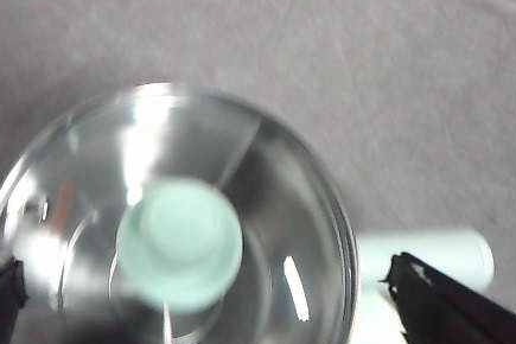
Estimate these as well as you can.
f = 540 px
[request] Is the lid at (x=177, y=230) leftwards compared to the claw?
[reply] Yes.
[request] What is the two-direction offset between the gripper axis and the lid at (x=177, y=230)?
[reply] Left 1.2 cm, down 2.6 cm.
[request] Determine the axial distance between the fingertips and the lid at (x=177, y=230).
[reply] 6.5 cm.
